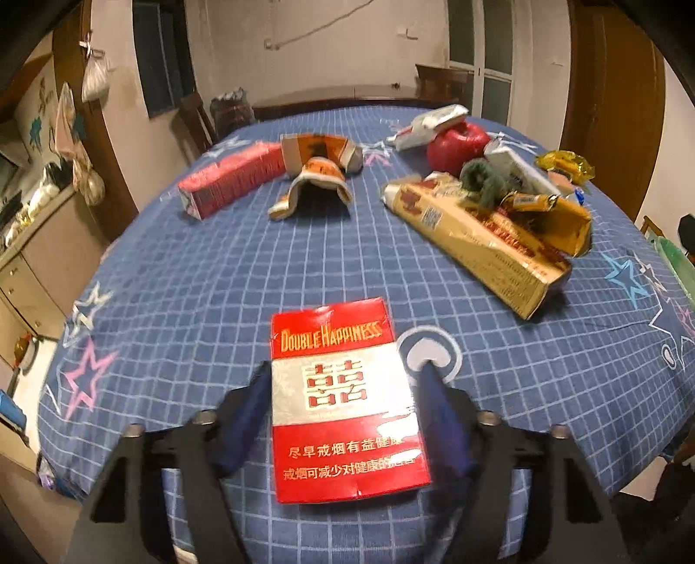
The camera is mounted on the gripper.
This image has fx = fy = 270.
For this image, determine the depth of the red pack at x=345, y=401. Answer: 9.7 centimeters
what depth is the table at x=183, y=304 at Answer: 16.7 centimeters
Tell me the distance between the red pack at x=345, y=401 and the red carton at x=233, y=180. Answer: 25.5 centimeters
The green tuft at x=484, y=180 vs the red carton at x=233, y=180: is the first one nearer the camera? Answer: yep
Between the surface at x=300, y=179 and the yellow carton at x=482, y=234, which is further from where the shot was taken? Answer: the surface at x=300, y=179
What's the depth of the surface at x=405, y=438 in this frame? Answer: 8.5 centimeters
